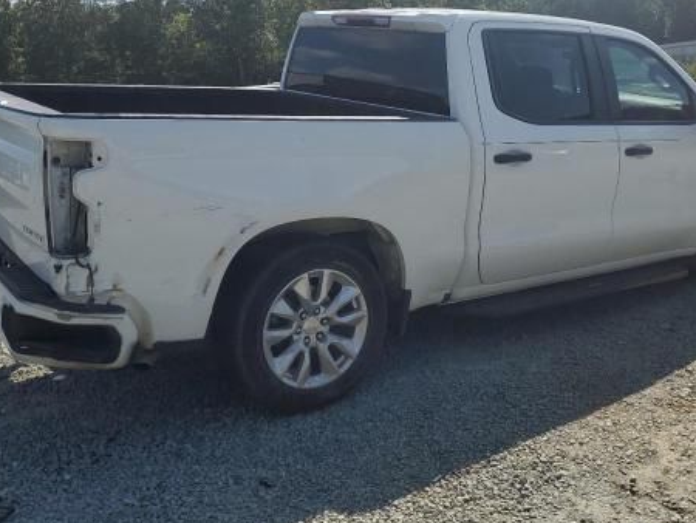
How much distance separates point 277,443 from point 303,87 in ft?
8.18

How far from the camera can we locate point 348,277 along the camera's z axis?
12.3 ft

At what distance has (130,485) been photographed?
3227 mm

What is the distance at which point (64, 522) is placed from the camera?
2.97m

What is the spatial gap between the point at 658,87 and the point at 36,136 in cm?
382

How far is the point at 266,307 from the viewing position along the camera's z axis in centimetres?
352

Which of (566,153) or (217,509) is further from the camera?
(566,153)

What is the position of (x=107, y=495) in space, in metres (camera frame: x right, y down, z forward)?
(-0.93, 0.91, 3.15)

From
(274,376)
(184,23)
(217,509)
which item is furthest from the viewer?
(184,23)

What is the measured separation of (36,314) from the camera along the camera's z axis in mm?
3151

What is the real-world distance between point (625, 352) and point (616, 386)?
51cm

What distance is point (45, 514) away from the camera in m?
3.03

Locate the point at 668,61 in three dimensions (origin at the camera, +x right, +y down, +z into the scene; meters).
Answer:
(2.15, -1.34, 5.13)

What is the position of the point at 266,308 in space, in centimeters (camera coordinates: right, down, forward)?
(-36, 21, 352)

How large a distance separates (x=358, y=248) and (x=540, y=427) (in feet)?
3.98

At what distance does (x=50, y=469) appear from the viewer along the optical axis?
3.36m

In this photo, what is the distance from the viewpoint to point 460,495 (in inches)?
123

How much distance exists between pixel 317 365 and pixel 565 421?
3.93 ft

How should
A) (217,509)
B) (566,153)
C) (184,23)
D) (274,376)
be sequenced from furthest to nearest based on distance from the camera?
1. (184,23)
2. (566,153)
3. (274,376)
4. (217,509)

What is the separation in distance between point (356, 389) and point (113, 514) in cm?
142

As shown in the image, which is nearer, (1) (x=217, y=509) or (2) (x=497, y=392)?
(1) (x=217, y=509)

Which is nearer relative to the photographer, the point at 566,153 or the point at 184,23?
the point at 566,153

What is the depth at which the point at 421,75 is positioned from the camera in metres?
4.25
